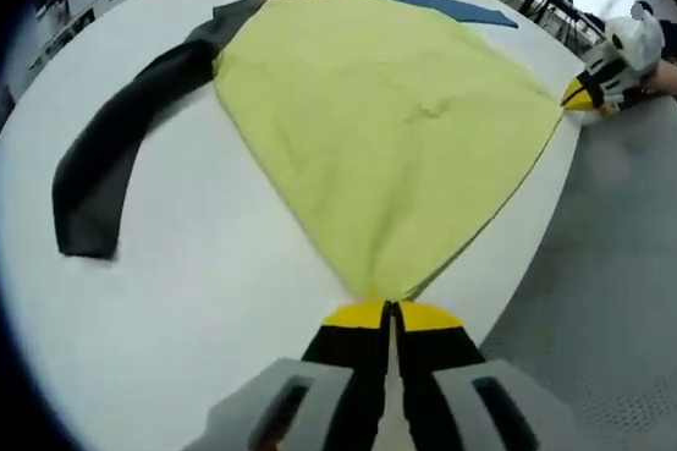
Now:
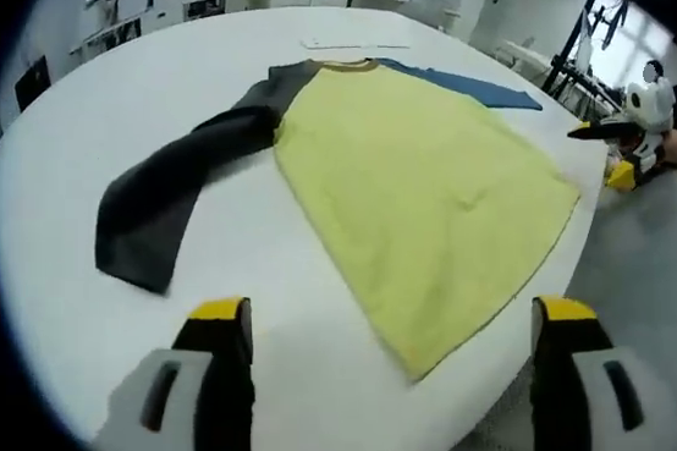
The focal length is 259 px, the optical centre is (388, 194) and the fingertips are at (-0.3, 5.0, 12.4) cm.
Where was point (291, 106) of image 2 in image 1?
[234, 39]
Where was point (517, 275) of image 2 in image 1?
[495, 192]
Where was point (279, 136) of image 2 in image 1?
[218, 68]
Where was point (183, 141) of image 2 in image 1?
[123, 91]
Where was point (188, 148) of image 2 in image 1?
[127, 97]
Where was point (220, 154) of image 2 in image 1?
[159, 97]
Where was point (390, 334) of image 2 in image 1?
[345, 266]
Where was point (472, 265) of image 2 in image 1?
[440, 180]
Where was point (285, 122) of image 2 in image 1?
[224, 54]
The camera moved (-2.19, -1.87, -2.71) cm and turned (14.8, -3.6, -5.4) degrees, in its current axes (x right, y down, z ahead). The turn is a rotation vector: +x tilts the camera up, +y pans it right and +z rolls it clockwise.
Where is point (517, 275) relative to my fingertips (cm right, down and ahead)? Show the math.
Match in image 1: (495, 192)
Lens distortion: too large to triangulate
Depth by eye ~ 20.2 cm
Right of the camera ~ 11.5 cm
Down from the camera ~ 7.2 cm
Offset = (right, down, depth) - fingertips = (11.5, 7.2, 20.2) - (-0.3, 5.0, 12.4) = (11.8, 2.2, 7.8) cm
Between the fingers? no
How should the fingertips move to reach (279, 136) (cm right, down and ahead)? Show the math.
Match in image 1: (218, 68)
Lens distortion: too large to triangulate
Depth by eye ~ 24.3 cm
Right of the camera ~ -11.2 cm
Down from the camera ~ -6.0 cm
Offset = (right, down, depth) - fingertips = (-11.2, -6.0, 24.3) - (-0.3, 5.0, 12.4) = (-10.9, -11.0, 11.9) cm
Between the fingers? no
